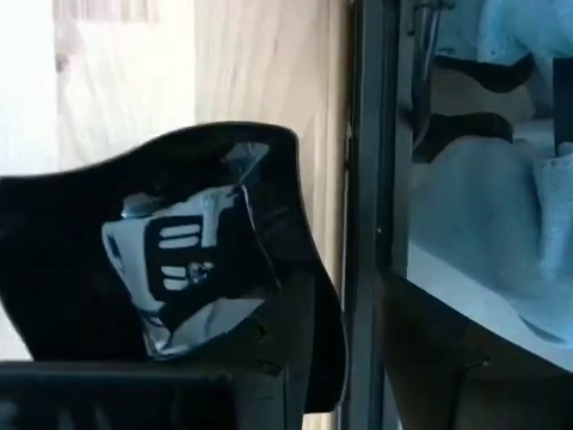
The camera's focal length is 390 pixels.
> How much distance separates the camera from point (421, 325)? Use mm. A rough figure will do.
72
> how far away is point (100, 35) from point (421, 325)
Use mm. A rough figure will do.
135
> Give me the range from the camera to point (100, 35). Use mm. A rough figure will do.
133
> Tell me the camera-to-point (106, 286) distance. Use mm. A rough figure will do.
105
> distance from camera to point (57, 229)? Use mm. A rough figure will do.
104
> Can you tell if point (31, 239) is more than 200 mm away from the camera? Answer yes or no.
No.
